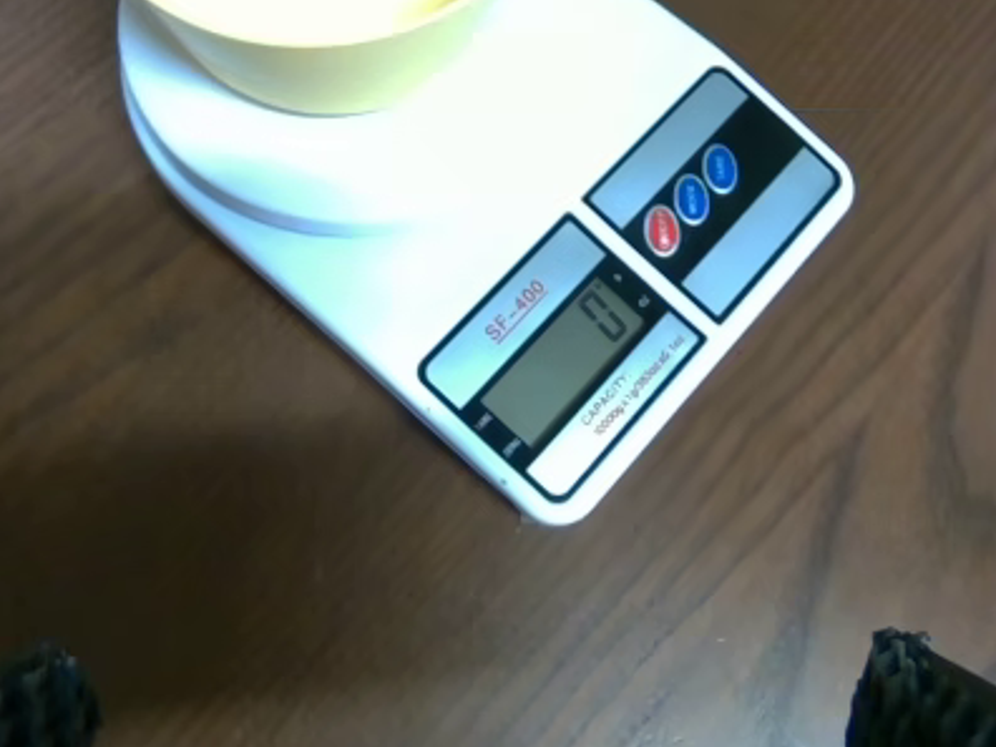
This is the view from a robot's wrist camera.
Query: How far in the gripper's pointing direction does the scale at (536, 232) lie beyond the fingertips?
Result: 16.6 centimetres.
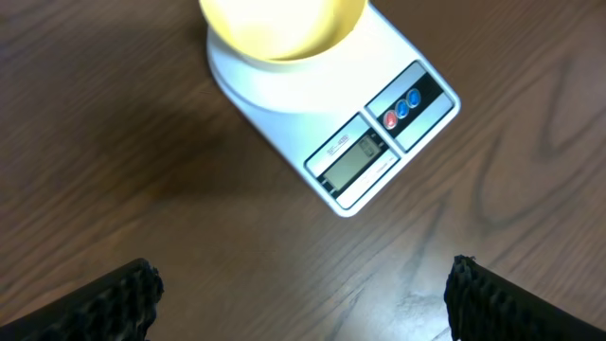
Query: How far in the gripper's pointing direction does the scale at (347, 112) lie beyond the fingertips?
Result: 19.0 centimetres.
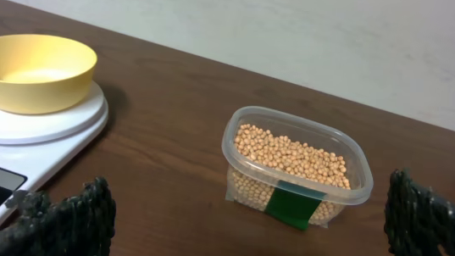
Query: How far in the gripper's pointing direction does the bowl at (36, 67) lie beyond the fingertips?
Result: 24.6 centimetres.
